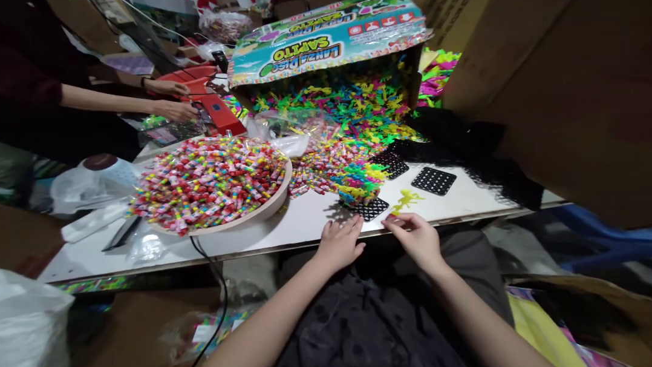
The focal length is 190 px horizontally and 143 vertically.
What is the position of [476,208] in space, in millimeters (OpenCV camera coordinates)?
(343, 75, 455)

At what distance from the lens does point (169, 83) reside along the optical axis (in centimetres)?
70.9

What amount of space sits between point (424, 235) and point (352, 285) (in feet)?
0.86

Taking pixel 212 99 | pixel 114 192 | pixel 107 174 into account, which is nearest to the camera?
pixel 107 174

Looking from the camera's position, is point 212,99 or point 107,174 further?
point 212,99

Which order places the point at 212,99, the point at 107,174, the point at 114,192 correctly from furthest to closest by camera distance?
the point at 212,99 → the point at 114,192 → the point at 107,174

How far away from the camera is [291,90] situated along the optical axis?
0.55 metres

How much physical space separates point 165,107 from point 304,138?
0.47m

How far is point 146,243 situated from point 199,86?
1072 millimetres

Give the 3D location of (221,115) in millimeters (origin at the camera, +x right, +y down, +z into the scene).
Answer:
(-423, -364, 729)

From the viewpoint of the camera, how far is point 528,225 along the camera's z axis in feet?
3.60

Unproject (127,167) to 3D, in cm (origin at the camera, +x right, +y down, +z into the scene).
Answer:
(-51.7, -5.4, 46.6)

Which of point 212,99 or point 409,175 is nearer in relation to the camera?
point 409,175

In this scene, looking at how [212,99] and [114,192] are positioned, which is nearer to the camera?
[114,192]

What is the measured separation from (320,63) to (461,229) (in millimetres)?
649

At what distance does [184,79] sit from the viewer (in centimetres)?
105.7

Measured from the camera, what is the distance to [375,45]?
1.352ft

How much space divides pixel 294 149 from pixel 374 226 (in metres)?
0.33

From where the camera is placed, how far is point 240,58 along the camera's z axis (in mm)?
481

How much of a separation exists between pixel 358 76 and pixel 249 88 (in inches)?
13.39

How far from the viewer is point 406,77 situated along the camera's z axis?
1.824 ft

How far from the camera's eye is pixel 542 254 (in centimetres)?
95.6

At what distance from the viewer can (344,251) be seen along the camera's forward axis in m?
0.37
